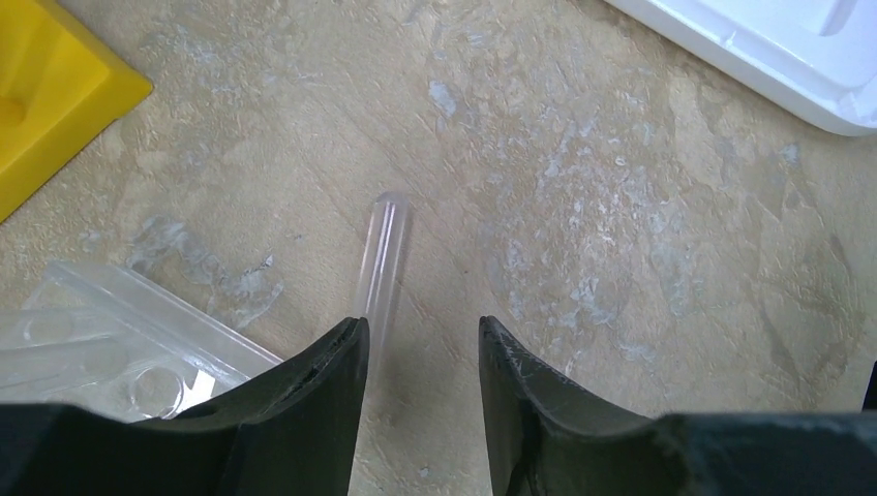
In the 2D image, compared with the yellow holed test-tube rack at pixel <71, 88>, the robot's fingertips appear lower.
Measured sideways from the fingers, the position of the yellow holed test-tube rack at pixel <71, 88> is 12.5 cm to the left.
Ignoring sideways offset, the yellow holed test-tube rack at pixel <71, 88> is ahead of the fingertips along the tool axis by 6.7 cm.
